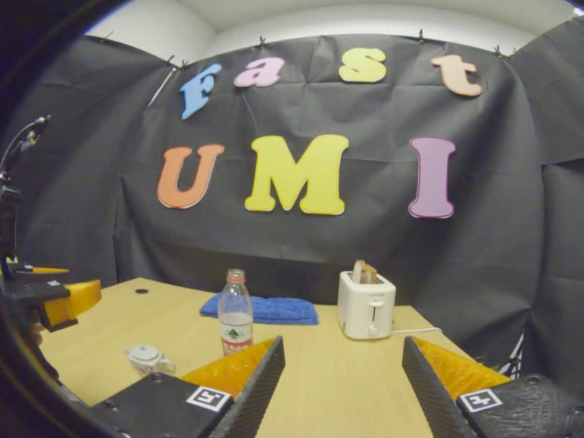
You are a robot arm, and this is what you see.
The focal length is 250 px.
estimated depth of the bottle at pixel (235, 323) (millimeters) = 378
measured depth of the spot at pixel (171, 89) (millimeters) = 1216
range to the spot at pixel (377, 114) (millimeters) = 786
the spot at pixel (229, 76) distance from viewpoint (millimeters) = 1055
the spot at pixel (363, 362) z distance from camera (millimeters) = 420
farther from viewpoint the spot at pixel (303, 103) vs the spot at pixel (300, 315) = spot at pixel (303, 103)
camera range to the spot at pixel (202, 229) (millimeters) = 952
